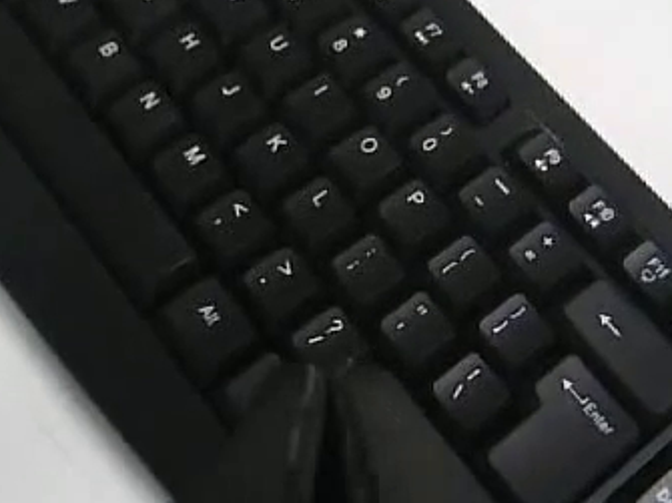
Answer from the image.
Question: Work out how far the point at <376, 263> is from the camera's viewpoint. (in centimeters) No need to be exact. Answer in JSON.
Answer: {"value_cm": 24}

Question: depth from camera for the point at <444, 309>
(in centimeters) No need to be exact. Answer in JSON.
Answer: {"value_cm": 24}

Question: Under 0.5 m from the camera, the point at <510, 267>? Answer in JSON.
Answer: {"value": true}

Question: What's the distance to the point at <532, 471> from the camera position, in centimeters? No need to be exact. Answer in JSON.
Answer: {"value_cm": 23}

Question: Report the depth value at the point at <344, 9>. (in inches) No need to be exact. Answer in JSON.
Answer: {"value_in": 10}

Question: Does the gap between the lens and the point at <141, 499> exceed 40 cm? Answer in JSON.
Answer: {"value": false}

